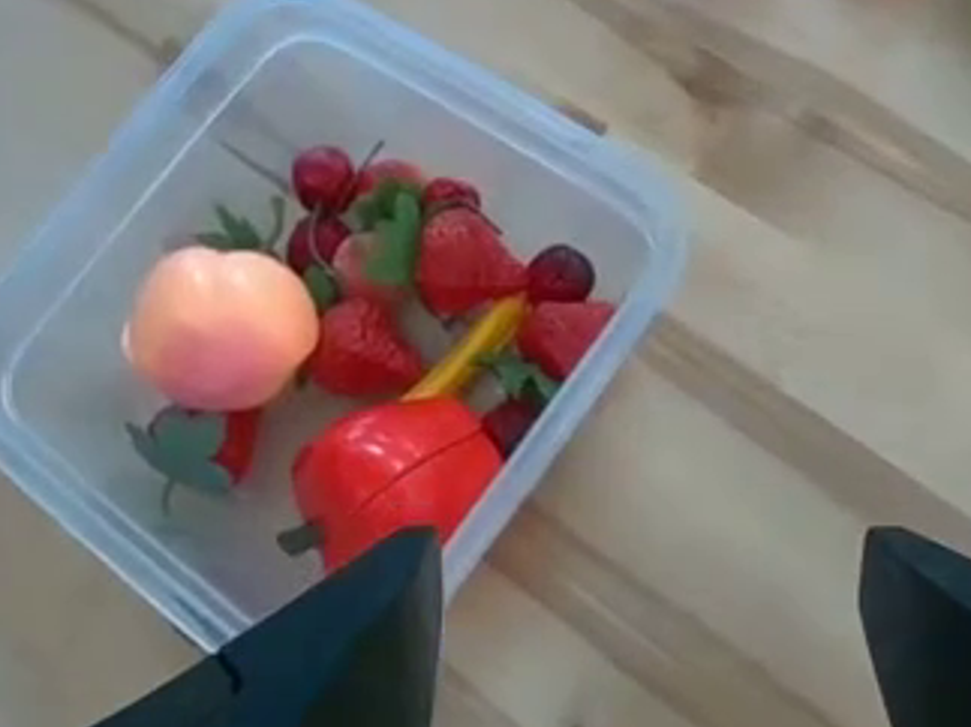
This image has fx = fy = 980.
Q: Would moving the peach-pink fruit near (x=217, y=325) a bit to the left, as the camera sees it, bring it sideways closer to the tupperware near (x=34, y=316)?
A: Yes
Q: If a robot used the peach-pink fruit near (x=217, y=325)'s position as its estimate of where the tupperware near (x=34, y=316) is, which way would that estimate be off in the image, left or right?
A: Right
